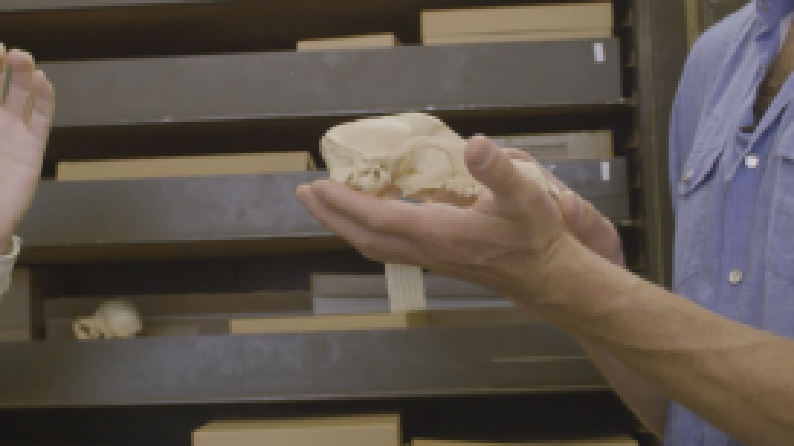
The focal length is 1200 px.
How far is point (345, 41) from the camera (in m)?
2.236
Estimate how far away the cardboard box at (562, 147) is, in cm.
223.2
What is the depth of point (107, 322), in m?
2.434
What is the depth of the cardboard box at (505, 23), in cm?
221.9
